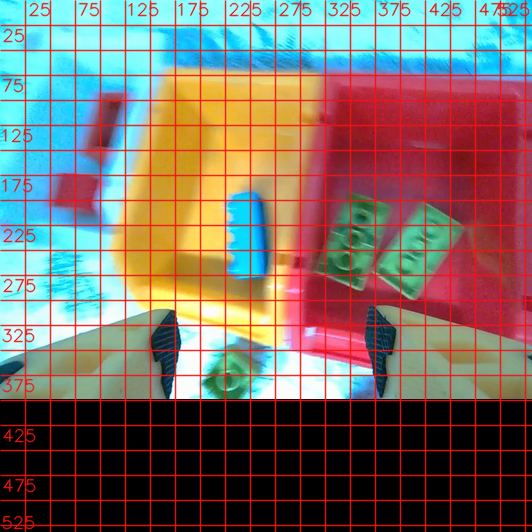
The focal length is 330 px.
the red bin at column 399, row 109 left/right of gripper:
right
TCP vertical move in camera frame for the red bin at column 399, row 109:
up
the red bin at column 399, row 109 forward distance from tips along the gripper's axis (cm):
15
